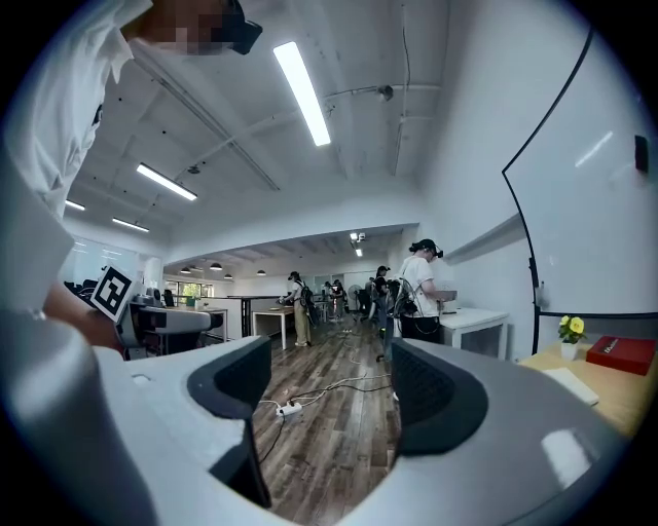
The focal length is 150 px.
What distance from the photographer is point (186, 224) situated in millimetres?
4094

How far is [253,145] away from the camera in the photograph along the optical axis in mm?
2166

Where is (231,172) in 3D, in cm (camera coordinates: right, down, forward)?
(-206.7, -189.9, 278.2)

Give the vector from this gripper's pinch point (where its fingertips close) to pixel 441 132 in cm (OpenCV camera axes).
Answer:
(144.4, -169.3, 128.7)

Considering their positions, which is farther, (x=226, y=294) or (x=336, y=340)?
(x=226, y=294)

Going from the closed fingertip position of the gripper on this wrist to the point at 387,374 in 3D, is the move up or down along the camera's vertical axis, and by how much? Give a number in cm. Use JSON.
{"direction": "down", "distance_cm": 136.2}

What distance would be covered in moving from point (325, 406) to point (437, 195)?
298.4 centimetres

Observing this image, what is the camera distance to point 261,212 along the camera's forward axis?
3343 mm

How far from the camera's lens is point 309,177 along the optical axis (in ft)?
10.38

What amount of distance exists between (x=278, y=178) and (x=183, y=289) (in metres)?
5.09

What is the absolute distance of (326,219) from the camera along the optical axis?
9.607ft

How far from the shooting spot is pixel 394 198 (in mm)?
2696

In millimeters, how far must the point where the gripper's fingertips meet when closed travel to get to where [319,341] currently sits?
3590

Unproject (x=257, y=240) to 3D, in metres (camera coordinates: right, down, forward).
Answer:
(-1.543, -0.430, 3.224)

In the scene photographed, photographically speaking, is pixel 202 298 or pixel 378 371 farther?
pixel 202 298

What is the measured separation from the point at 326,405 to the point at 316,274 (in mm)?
3942

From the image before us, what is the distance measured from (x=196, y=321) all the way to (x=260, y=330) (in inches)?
139.50

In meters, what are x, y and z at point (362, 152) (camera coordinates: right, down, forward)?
(0.607, -1.943, 2.457)

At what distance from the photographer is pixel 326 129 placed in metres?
1.51

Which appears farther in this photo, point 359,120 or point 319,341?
point 319,341

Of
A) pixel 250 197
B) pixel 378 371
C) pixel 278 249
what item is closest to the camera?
pixel 378 371

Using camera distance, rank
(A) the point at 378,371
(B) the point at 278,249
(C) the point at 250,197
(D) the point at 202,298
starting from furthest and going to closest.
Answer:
(B) the point at 278,249, (C) the point at 250,197, (D) the point at 202,298, (A) the point at 378,371

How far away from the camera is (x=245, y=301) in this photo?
300.8 centimetres

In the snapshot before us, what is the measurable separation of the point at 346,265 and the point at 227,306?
11.492 feet

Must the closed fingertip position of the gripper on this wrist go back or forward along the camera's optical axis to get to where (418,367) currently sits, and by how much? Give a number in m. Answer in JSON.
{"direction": "back", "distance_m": 0.049}

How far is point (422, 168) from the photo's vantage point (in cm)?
231.3

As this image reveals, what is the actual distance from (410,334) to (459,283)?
129.6 centimetres
